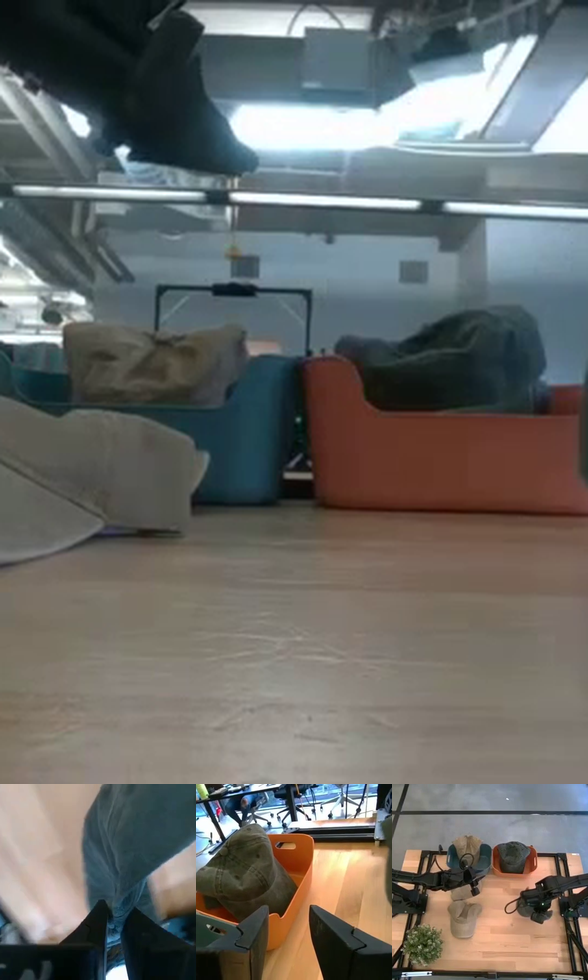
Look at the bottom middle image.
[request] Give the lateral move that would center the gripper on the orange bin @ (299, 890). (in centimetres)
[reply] right by 4.8 centimetres
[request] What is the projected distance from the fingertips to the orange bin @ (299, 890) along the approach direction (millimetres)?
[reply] 241 millimetres
